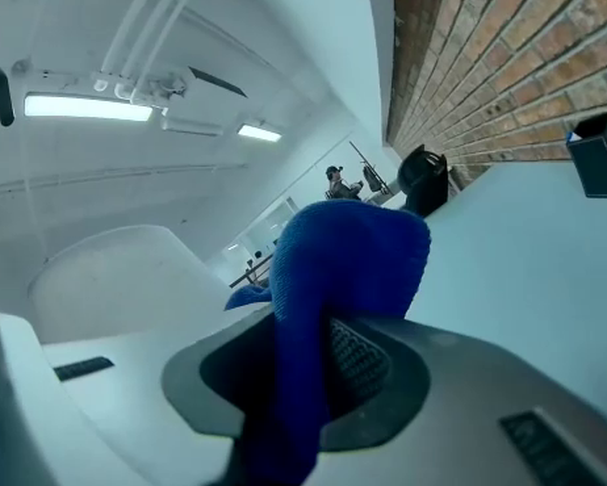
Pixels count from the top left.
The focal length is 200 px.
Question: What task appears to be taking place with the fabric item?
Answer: Handling a fabric item with a gripper

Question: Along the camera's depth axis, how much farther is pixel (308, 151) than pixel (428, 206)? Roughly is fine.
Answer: 3.6 m

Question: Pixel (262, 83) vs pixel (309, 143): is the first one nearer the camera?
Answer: yes

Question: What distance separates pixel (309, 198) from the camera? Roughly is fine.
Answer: 4.9 m

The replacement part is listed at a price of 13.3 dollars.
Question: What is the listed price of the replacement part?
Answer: 13.3 dollars

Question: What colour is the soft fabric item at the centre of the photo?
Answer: Blue

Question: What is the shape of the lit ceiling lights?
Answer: The lit ceiling lights are long and rectangular.

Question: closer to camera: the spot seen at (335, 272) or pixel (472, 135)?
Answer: the spot seen at (335, 272)

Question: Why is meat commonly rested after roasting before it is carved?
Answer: Resting allows the meat to retain more of its juices when it is carved.

